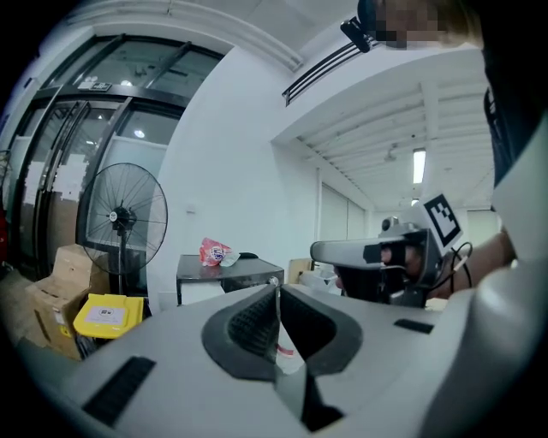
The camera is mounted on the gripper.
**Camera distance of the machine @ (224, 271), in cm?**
About 65.2 centimetres from the camera.

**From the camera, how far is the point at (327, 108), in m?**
Roughly 1.071 metres.

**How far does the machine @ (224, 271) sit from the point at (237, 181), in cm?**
Straight line: 105.6 centimetres.

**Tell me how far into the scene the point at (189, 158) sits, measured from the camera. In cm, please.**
It's 109.9 centimetres away.

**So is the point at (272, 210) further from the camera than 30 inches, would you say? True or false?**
true

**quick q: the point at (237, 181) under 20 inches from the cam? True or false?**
false

